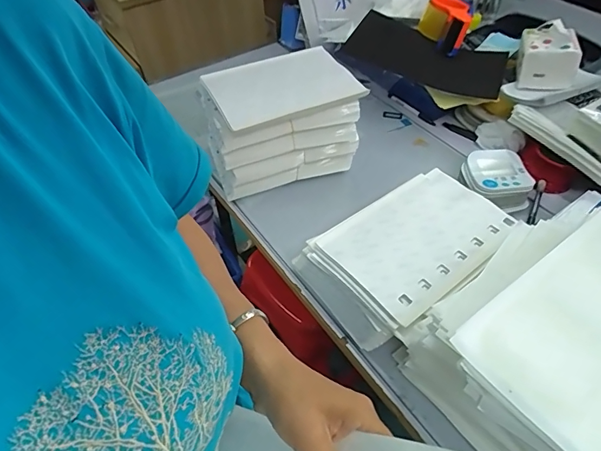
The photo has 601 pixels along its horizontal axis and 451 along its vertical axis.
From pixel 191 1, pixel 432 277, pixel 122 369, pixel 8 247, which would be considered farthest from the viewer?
pixel 191 1

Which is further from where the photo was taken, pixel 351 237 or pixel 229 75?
pixel 229 75

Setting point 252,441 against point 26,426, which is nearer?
point 26,426

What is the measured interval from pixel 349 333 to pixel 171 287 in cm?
35.9

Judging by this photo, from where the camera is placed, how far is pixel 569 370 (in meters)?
0.348

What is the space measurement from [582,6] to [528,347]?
88.3cm

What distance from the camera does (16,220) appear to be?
0.184 metres

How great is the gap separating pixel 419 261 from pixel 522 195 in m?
0.233

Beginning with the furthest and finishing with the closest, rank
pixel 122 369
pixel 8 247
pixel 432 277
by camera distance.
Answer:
pixel 432 277 → pixel 122 369 → pixel 8 247

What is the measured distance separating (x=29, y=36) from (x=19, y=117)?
40mm

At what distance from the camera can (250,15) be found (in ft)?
4.754

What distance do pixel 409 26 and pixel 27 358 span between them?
87.9cm

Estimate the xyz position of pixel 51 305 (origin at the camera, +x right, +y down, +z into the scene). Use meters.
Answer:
(-0.113, 0.037, 0.192)

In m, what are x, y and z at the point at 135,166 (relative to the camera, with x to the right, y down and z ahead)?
(-0.102, -0.037, 0.262)

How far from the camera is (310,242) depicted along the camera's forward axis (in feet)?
1.951

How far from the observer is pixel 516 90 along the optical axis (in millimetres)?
713

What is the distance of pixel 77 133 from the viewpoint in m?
0.215

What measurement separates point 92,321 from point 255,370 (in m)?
0.143

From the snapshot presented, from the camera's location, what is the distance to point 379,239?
0.582 m

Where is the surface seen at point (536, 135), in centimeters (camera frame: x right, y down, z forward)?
(38.7, -14.7, 69.3)

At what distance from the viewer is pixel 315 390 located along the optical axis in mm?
299

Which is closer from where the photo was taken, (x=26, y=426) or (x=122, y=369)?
(x=26, y=426)

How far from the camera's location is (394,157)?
774mm
